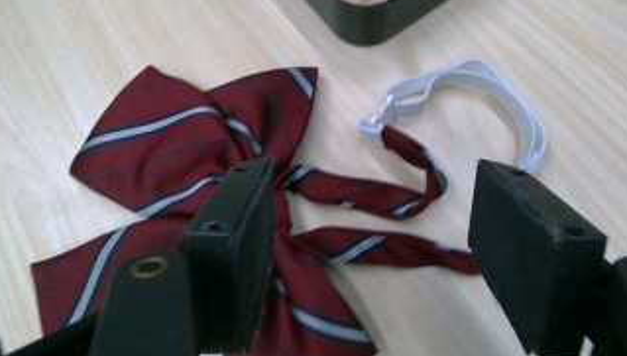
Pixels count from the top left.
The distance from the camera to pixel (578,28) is 19 cm.
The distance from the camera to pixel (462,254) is 17 cm.
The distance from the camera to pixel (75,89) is 20 cm.
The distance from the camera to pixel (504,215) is 9 cm.
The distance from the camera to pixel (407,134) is 19 cm.
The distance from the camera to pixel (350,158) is 18 cm.
